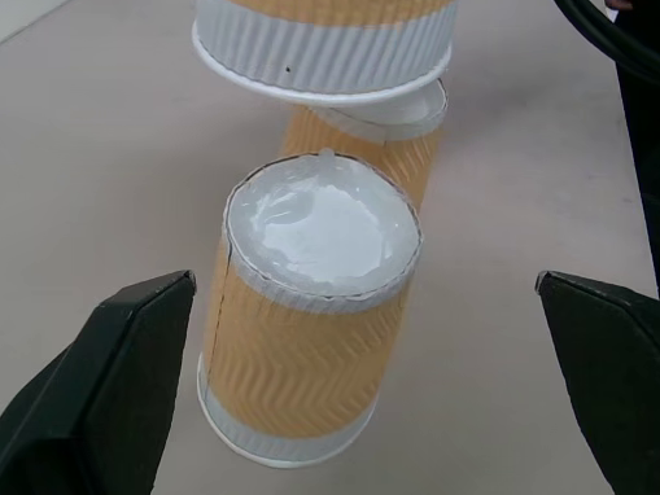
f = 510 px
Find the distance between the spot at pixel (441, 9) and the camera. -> 11.7 cm
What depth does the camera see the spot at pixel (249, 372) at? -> 13.3 cm
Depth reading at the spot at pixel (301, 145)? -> 17.8 cm
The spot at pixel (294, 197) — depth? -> 12.9 cm
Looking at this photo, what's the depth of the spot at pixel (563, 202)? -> 28.5 cm
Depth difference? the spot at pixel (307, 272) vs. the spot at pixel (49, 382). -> 5.3 cm
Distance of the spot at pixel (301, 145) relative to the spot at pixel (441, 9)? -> 7.3 cm
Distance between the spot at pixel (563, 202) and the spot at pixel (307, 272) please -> 21.8 cm
